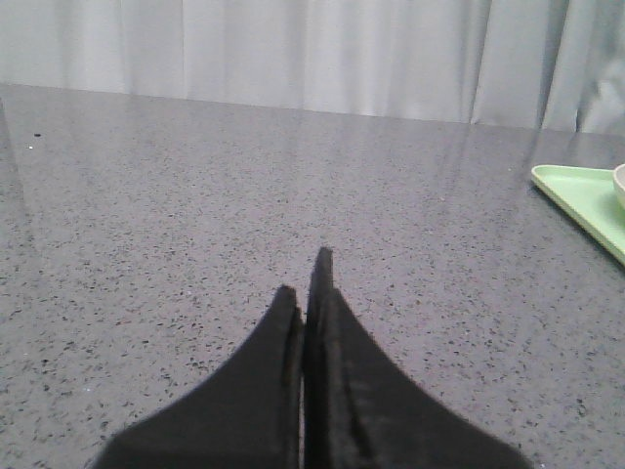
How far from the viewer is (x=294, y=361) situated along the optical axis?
8.7 cm

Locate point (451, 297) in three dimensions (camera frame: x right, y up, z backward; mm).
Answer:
(83, -51, -287)

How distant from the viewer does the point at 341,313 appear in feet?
0.322

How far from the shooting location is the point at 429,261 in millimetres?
327

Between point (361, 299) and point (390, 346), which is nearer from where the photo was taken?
point (390, 346)

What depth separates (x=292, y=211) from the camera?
38.6 cm

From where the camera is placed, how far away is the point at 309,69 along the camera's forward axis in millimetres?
720

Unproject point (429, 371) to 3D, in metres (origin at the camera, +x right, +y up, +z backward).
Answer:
(0.055, -0.075, -0.227)

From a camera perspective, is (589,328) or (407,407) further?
(589,328)

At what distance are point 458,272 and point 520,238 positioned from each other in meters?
0.086

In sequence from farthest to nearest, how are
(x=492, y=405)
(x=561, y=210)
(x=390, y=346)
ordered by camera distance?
(x=561, y=210), (x=390, y=346), (x=492, y=405)

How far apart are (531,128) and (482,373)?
1.998 ft

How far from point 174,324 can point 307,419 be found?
16.9cm

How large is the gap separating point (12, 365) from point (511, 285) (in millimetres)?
274

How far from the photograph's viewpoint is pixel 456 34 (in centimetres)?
69.9

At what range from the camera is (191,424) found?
0.058m

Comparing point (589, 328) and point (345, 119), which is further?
point (345, 119)

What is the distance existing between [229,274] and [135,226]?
0.094 m

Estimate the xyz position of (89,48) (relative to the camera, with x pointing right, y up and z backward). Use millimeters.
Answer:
(-331, 243, -714)

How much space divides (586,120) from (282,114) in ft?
1.527

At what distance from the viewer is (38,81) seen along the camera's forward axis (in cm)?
73.7

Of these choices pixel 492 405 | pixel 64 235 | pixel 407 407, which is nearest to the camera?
pixel 407 407

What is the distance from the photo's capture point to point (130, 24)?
698mm
